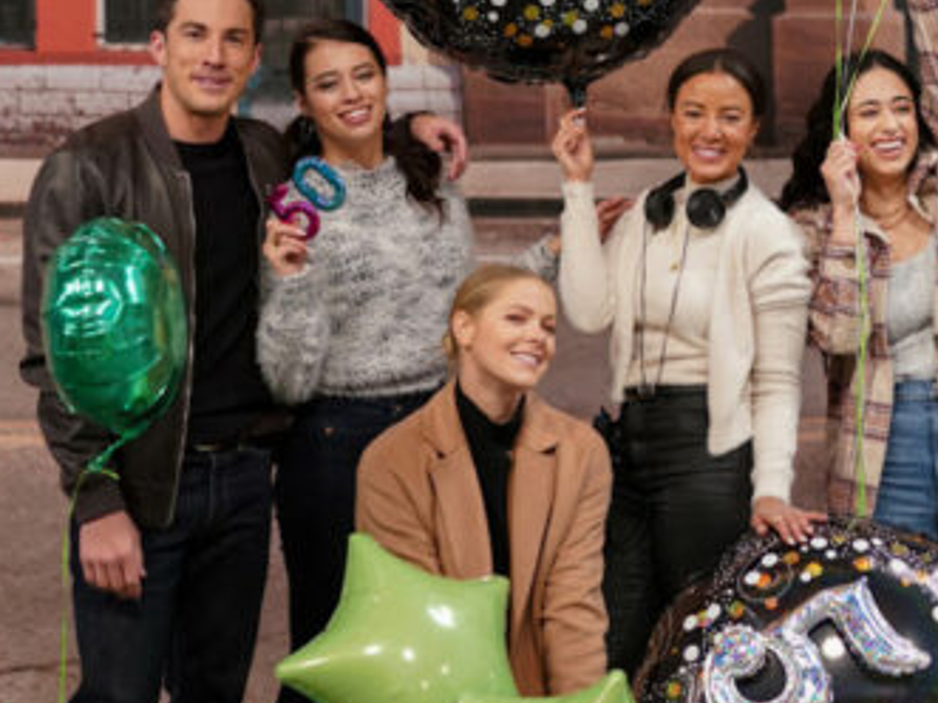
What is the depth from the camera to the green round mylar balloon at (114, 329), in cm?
298.2
